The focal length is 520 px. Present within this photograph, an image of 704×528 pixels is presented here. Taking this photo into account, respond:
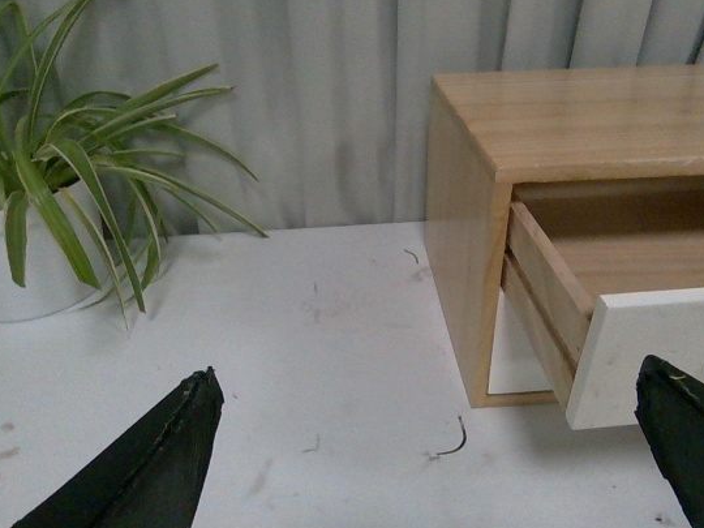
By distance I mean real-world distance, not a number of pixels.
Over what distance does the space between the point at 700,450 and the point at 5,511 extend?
424mm

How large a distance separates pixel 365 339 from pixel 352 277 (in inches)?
4.16

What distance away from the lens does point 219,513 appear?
35.2 centimetres

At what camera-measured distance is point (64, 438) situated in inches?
16.13

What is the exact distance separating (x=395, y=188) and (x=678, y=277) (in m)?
0.372

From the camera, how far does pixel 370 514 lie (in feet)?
1.136

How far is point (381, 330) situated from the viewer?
50.6 cm

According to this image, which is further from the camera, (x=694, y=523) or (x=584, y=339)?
(x=584, y=339)

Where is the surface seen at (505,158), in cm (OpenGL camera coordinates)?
(9.5, 6.5, -31.8)

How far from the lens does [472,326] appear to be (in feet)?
1.286

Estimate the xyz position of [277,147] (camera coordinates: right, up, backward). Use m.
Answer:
(-0.090, 0.139, -0.625)

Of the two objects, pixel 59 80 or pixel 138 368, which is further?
pixel 59 80

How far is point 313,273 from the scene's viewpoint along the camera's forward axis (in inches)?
23.40

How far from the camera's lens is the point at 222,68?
22.19 inches

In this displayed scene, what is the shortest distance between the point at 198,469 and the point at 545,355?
0.757 ft

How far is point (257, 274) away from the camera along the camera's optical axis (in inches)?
23.44

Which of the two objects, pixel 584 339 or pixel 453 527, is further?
pixel 453 527
